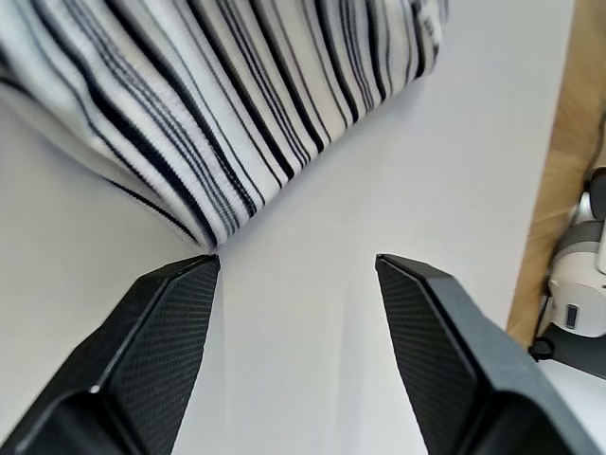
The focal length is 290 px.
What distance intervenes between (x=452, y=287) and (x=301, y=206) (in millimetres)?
64

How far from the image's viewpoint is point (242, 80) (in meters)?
0.09

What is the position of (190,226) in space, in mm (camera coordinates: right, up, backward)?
(-33, 6, -86)

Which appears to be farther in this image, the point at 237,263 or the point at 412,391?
the point at 237,263

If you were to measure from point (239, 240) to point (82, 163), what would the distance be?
4.7 centimetres

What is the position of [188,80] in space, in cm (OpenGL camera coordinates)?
(-3.0, 4.4, -7.7)

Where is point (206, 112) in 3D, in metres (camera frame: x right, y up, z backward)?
(-0.027, 0.037, -0.081)

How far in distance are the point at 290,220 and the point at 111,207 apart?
58mm

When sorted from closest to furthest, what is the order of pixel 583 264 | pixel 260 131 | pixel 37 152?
pixel 37 152, pixel 260 131, pixel 583 264

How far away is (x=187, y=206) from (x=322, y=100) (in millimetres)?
64

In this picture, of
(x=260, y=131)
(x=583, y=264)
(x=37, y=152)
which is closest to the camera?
(x=37, y=152)

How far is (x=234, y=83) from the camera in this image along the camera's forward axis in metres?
0.09

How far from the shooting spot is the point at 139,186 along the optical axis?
7.7cm

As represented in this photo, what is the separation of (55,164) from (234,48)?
56 millimetres

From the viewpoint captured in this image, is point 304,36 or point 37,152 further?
point 304,36

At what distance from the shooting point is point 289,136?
0.335 feet

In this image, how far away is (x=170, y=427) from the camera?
2.71 inches

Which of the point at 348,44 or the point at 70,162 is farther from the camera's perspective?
the point at 348,44

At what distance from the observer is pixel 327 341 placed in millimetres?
138

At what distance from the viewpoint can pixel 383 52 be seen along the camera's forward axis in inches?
4.62

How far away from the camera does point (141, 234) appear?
8.4 centimetres

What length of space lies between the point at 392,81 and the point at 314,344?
122 mm

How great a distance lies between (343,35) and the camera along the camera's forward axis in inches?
4.10
